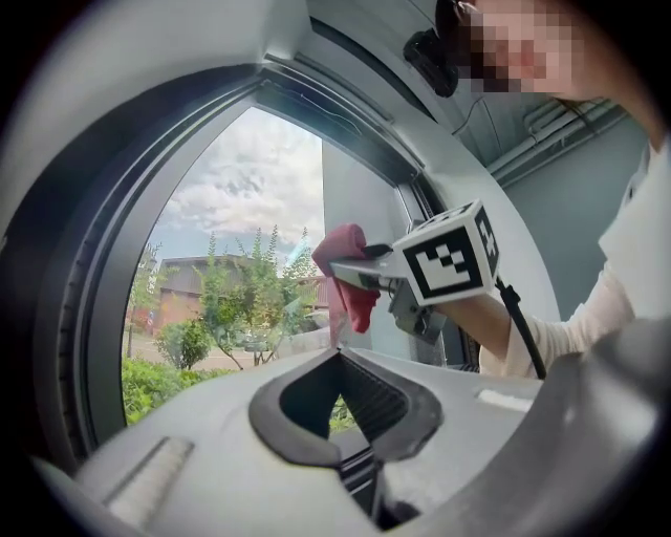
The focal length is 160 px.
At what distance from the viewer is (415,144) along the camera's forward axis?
0.676 metres

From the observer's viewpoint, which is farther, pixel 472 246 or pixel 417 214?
pixel 417 214

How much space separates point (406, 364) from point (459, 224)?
3.76 inches

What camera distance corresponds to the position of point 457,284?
0.340 feet

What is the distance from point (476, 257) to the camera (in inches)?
3.56

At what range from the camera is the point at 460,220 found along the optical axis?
8.8cm

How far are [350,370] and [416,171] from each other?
787mm

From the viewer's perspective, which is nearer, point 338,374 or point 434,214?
point 338,374

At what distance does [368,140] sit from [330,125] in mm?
140

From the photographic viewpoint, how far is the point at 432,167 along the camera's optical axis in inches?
23.46

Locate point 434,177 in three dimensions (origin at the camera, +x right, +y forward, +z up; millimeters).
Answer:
(439, 587, 413)

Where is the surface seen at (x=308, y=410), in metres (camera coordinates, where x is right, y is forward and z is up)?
(-0.015, 0.069, -0.077)

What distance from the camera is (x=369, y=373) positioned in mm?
73

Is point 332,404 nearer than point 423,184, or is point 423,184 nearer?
point 332,404

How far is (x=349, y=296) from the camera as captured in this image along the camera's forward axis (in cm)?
24.7

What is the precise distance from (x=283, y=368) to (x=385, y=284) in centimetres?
12.9

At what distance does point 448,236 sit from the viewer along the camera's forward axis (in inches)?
3.78

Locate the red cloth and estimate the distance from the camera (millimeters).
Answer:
(360, 309), 252 millimeters
